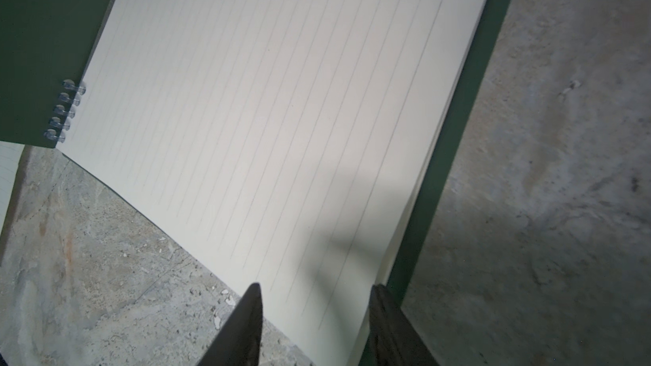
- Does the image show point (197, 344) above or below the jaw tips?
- below
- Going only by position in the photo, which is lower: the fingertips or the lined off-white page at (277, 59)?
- the fingertips
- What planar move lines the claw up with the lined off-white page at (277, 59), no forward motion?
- left by 0.8 inches / up by 2.5 inches
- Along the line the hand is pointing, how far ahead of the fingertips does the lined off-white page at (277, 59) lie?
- roughly 3.5 inches
